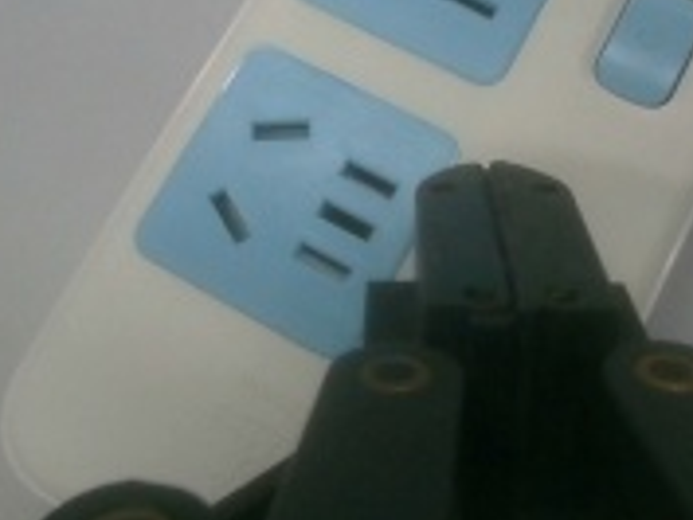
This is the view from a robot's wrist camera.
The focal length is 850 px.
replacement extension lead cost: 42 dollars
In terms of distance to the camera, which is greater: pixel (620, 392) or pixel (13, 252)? Pixel (13, 252).
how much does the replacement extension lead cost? it costs 42 dollars.
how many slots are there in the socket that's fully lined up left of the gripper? there are five slots in that socket.
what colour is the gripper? the gripper is black.
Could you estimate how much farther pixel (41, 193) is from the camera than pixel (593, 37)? 1.5 inches.
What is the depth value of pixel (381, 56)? 4.6 inches.
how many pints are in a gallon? 8 pints
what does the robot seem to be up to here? it seems to be reaching toward a power strip, maybe to plug something in or press a switch.
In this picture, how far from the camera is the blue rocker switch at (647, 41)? 4.4 inches.
